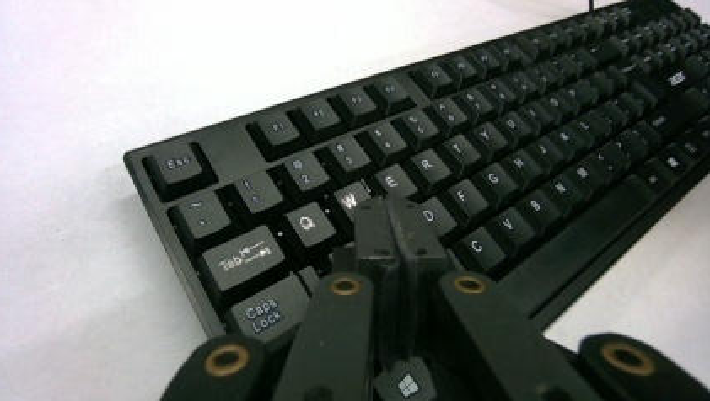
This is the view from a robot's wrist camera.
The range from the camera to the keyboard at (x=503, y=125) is 17.2cm.
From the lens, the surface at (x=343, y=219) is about 12.8cm away.
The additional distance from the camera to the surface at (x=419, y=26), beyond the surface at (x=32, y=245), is 12.0cm.
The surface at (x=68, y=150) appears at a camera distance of 13.9cm.
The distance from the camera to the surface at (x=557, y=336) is 14.5cm.
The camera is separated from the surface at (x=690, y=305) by 16.9cm.
